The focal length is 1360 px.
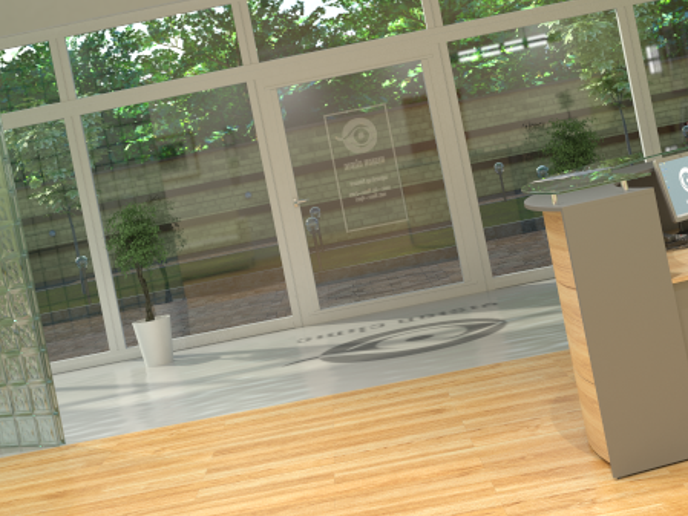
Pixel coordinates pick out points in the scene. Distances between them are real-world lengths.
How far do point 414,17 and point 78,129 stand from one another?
3.10 meters

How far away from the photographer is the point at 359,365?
9.28 meters

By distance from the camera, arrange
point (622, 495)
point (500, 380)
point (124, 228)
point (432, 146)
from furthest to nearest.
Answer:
point (432, 146) → point (124, 228) → point (500, 380) → point (622, 495)

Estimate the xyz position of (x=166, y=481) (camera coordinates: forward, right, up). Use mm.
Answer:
(6845, -890, -1114)

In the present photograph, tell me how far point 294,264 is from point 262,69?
1728 mm

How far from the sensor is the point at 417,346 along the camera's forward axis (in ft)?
31.5

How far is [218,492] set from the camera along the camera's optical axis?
6412 millimetres

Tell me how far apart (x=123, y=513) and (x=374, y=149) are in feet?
19.9

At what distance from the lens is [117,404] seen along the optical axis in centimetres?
958

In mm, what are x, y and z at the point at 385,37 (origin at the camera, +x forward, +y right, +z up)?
(11783, 361, 1926)

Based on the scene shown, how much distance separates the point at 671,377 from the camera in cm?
542

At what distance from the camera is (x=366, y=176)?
11899mm

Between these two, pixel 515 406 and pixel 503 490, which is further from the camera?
pixel 515 406

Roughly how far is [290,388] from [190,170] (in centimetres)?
353

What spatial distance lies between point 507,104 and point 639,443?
268 inches

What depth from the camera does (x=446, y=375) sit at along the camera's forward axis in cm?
827

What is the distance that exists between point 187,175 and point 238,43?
1240 mm

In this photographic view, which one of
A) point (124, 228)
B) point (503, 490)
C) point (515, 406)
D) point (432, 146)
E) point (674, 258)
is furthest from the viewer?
point (432, 146)

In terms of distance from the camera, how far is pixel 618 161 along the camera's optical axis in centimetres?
675

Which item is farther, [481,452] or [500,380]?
[500,380]

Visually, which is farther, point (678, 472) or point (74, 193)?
point (74, 193)

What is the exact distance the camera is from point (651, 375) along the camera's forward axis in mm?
5393

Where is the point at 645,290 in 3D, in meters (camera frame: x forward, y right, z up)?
(5.38, 1.18, -0.12)
